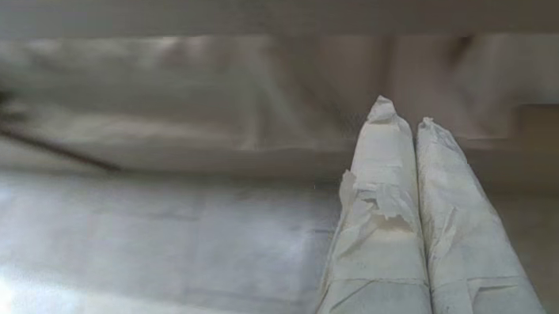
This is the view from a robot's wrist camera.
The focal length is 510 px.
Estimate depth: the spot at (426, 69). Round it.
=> Its depth is about 83 cm.
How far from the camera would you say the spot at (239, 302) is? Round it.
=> About 133 cm.
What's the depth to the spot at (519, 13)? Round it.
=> Looks like 37 cm.
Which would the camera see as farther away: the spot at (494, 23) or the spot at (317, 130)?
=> The spot at (317, 130) sits farther back.
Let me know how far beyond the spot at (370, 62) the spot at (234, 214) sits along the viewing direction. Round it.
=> Roughly 64 cm.
